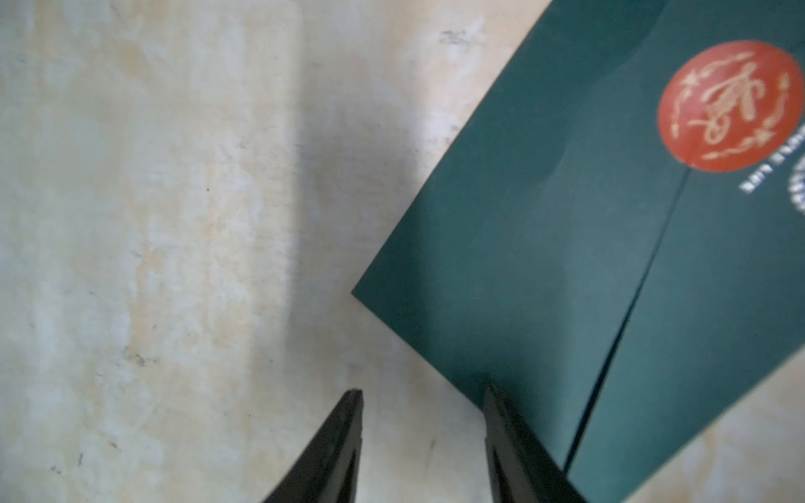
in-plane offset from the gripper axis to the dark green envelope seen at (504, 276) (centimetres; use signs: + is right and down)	3, -4
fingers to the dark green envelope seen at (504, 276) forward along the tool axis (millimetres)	19
